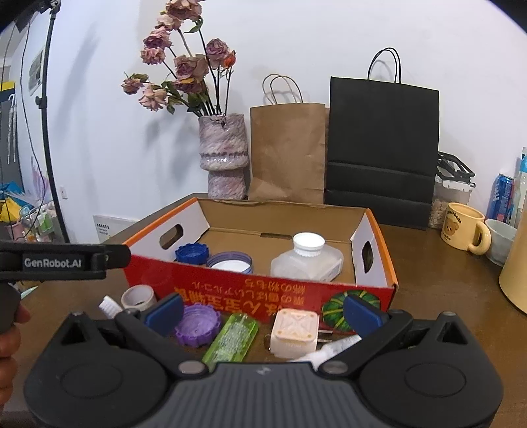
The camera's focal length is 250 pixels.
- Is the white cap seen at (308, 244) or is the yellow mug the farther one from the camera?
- the yellow mug
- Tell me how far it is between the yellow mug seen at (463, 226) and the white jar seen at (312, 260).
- about 14.4in
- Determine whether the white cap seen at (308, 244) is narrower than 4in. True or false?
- true
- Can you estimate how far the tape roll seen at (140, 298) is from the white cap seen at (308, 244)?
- about 9.2in
